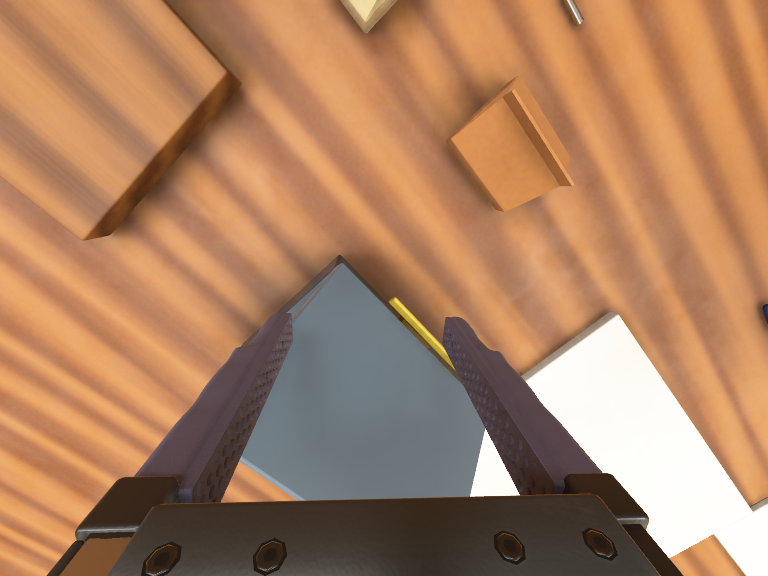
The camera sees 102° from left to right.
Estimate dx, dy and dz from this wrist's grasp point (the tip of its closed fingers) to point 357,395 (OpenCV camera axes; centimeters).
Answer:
(-1.0, 5.2, 4.5)

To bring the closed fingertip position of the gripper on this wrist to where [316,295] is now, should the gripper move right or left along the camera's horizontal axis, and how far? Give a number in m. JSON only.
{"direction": "left", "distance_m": 0.039}

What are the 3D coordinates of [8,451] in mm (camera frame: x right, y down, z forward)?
(-419, 183, 344)

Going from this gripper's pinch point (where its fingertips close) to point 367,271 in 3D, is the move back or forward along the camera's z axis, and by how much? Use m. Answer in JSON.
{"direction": "forward", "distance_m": 0.136}

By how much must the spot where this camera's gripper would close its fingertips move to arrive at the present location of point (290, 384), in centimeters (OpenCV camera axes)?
(-4.8, 3.6, 1.9)

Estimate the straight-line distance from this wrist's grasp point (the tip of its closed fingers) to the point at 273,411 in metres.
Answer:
0.073

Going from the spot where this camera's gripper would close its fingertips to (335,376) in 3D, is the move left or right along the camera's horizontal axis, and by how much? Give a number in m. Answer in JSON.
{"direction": "left", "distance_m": 0.024}

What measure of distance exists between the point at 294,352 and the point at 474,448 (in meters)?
0.181

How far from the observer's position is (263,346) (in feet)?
0.408

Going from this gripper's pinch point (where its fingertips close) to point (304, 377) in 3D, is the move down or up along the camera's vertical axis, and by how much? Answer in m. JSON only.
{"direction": "down", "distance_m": 0.034}

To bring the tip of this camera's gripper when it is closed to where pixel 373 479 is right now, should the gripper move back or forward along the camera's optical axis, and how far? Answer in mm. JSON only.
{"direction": "forward", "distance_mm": 33}

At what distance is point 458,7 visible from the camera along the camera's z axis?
23.9 cm

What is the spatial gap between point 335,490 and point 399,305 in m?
0.133

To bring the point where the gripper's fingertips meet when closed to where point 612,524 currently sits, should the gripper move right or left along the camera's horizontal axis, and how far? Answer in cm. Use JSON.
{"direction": "right", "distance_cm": 4.7}

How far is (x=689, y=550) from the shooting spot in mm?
476

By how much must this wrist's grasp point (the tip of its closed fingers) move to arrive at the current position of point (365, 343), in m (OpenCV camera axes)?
(-0.006, 0.019, 0.062)

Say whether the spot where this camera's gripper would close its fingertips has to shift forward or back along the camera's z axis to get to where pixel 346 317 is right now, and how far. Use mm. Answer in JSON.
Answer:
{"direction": "forward", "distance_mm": 59}

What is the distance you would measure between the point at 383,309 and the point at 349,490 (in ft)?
0.408

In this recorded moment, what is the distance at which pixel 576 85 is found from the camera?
0.261 m

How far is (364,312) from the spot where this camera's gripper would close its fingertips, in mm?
71
